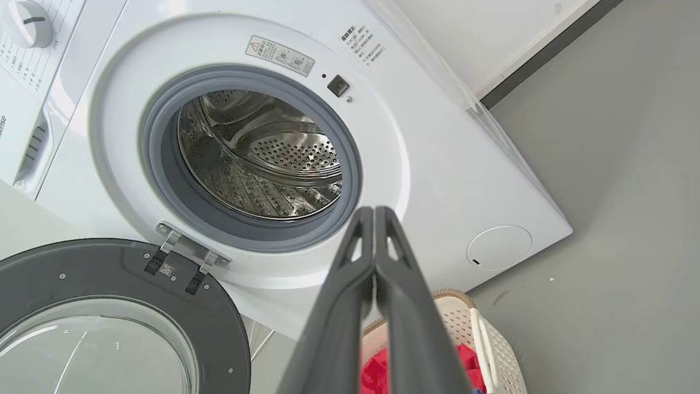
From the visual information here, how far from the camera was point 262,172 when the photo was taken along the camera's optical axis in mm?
947

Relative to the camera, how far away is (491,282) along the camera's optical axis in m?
0.675

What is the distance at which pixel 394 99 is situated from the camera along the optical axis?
1.442 feet

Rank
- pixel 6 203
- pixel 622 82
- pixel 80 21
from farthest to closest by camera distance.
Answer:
pixel 6 203 > pixel 622 82 > pixel 80 21

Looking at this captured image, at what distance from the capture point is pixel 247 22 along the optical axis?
0.410m

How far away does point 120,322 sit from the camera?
534 millimetres

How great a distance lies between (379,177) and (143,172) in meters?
0.380

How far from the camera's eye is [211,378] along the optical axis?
23.25 inches

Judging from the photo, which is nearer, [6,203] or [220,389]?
[220,389]

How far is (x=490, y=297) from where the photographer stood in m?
0.657

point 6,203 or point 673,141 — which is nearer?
point 673,141

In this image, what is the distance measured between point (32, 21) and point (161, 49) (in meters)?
0.152

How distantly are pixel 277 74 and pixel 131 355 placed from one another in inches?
18.86

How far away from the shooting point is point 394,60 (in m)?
0.411

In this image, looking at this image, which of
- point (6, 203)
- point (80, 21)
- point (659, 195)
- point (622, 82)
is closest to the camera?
point (80, 21)

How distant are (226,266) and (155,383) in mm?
219

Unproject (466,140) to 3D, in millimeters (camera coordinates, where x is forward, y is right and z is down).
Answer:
(468, 162, -79)

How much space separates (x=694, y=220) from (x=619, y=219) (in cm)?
10.2

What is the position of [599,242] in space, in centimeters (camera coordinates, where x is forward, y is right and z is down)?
(55.3, 42.4, 7.7)

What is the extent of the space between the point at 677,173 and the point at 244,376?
815 millimetres

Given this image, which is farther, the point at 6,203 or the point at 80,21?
the point at 6,203

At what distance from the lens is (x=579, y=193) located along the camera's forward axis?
0.639 m

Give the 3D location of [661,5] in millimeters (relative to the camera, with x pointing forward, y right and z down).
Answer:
(729, 726, -447)
